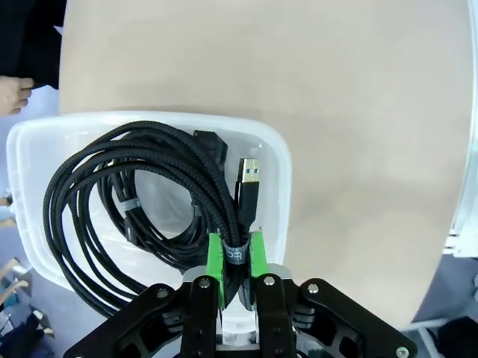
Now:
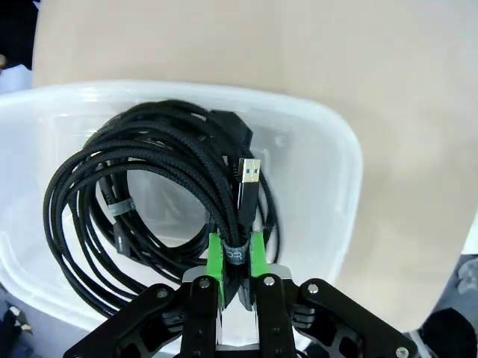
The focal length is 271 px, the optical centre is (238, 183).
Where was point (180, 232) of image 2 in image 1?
[178, 228]
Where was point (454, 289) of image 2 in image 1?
[470, 297]
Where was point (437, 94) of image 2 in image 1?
[401, 103]
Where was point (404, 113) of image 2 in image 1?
[367, 123]
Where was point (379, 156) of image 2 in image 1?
[345, 163]
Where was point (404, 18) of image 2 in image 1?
[365, 36]
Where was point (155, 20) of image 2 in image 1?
[154, 57]
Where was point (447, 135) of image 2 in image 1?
[415, 140]
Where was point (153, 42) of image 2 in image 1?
[153, 75]
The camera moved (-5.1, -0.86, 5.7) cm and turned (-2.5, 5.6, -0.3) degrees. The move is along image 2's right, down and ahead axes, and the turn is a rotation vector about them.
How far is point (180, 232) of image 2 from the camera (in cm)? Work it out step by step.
Same point in image 1: (178, 228)
Lens distortion: small
Corrected for the turn = (178, 228) rotated by (2.5, -5.6, 0.3) degrees = (150, 217)
Parallax in x = 150 - 180 = -30 px
Pixels from centre = 150 - 238 = -88 px
Depth = (focal length * move right - pixels from centre * move ahead) / parallax = (271 * (-5.1) - (-88) * 5.7) / (-30) = (-1382.1 - (-501.6)) / (-30) = -880.5 / (-30) = 29.4 cm
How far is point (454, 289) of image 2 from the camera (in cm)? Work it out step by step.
Same point in image 1: (470, 297)
Lens distortion: too large to triangulate
Estimated depth ~ 121.5 cm
